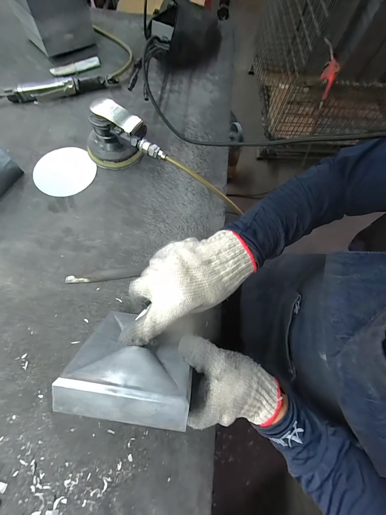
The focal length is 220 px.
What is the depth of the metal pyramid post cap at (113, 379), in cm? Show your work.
Endpoints: (52, 383), (191, 383)
Actual size ≈ 16.4 cm
Apparent size = 191 - 52 = 139 px
Depth = focal length * actual size / apparent size = 220 * 16.4 / 139 = 26.0 cm
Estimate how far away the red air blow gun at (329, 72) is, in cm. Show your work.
Endpoints: (326, 37), (319, 108)
Actual size ≈ 31.7 cm
Apparent size = sqrt((326 - 319)^2 + (108 - 37)^2) = 71 px
Depth = focal length * actual size / apparent size = 220 * 31.7 / 71 = 98.2 cm
